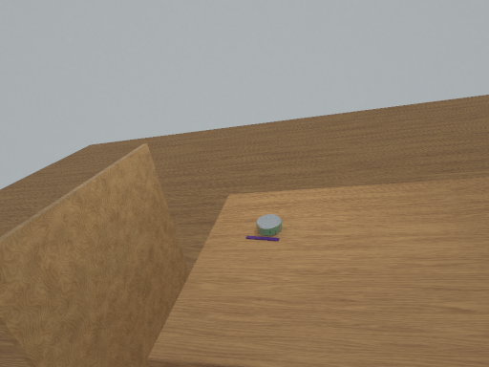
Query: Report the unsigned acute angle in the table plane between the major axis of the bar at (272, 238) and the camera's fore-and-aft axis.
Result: About 65°
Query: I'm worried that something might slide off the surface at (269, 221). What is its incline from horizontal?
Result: About 1°
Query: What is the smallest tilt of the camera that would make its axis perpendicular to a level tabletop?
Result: About 66°
